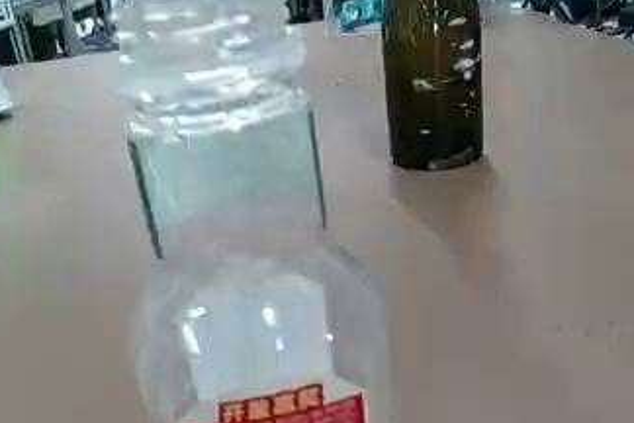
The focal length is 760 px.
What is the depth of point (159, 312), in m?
0.167
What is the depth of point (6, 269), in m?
0.578
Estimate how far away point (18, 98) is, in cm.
127.4
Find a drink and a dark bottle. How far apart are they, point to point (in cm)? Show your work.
Drink: at (259, 320), depth ~ 16.3 cm
Dark bottle: at (433, 71), depth ~ 63.9 cm
Difference in the image plane ~ 22.9 cm
Depth difference = 63.9 - 16.3 = 47.6 cm
Straight-line distance = sqrt(difference in the image plane**2 + depth difference**2) = sqrt(22.9**2 + 47.6**2) = 52.8 cm
